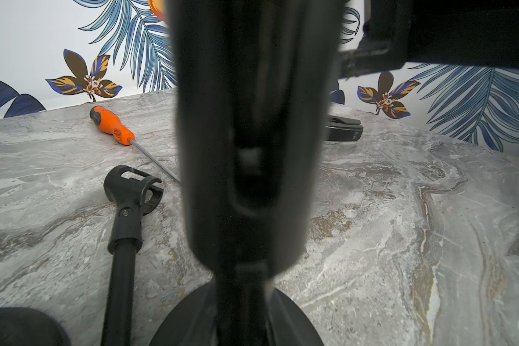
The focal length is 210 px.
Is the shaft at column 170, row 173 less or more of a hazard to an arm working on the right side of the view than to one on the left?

less

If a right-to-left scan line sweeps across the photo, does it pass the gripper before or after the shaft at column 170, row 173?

before

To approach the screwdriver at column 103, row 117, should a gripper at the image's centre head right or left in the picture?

left

